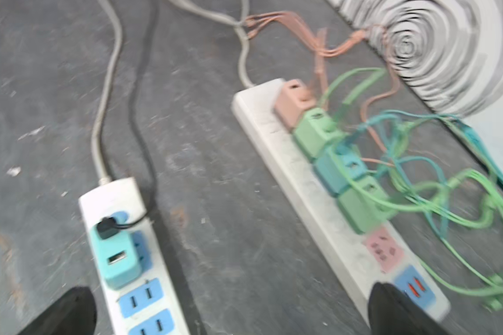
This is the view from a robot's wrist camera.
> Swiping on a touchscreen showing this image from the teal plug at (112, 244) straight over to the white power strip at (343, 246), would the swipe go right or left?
right
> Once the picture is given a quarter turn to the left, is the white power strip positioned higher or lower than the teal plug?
higher
